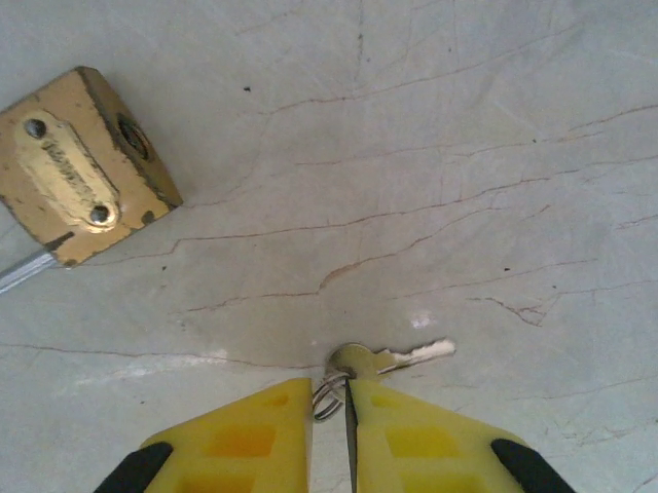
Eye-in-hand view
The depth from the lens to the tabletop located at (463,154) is 8.9 cm.
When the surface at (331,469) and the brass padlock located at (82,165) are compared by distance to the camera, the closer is the brass padlock located at (82,165).
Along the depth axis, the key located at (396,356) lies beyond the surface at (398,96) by 2.0 cm.
